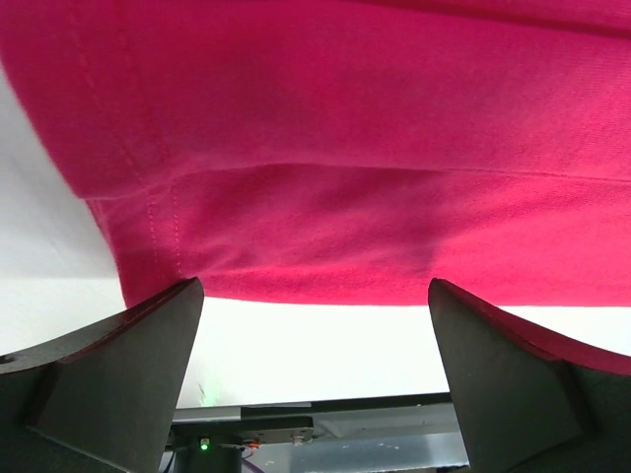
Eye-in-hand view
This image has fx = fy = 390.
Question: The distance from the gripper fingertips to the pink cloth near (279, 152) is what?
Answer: Approximately 2.8 in

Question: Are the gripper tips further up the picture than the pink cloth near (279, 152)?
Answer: No

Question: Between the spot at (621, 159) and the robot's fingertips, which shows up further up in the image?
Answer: The spot at (621, 159)

